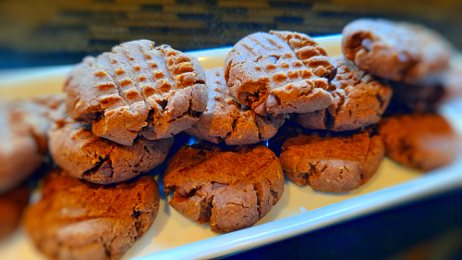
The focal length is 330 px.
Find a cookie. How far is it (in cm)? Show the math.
Location: (138, 92)
Edge pixels: (67, 95), (206, 88)
Size in pixels = sqrt((206 - 67)**2 + (95 - 88)**2) = 139 px
Real size ~ 6.3 cm
Distance from the camera = focal length * real size / size in pixels = 330 * 6.3 / 139 = 15.0 cm
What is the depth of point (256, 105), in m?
0.17
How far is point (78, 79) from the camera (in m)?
0.15
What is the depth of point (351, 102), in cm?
18.5
